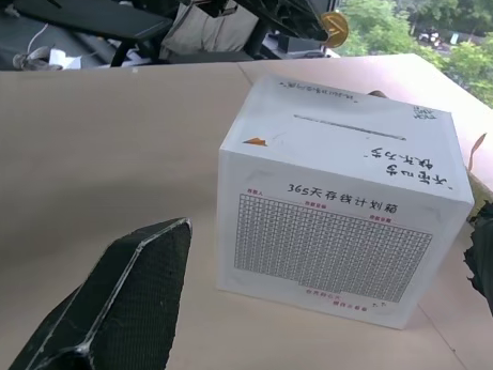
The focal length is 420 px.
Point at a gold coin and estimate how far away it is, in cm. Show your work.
Location: (334, 22)
Opposite edges: (333, 12), (338, 46)
Apparent size = √((338 − 333)² + (46 − 12)²) = 34 px
Physical size ≈ 2.6 cm
Depth = focal length × physical size / apparent size = 420 × 2.6 / 34 = 32.1 cm
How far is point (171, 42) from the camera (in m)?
1.132
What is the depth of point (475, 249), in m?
0.103
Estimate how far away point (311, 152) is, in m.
0.286
